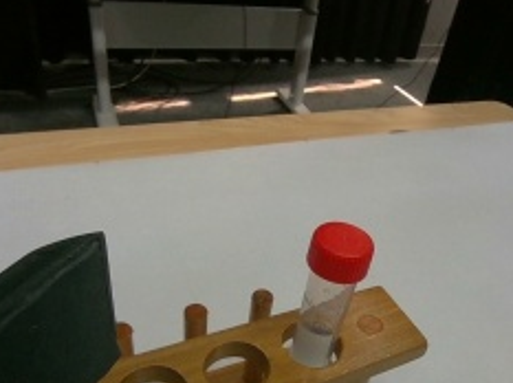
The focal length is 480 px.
Operator: 0.04 meters of clearance, enough for the red cap?
A: Yes
B: No
Robot: A
Operator: distance from camera to the red cap?
A: 0.155 meters
B: 0.109 meters
Robot: A
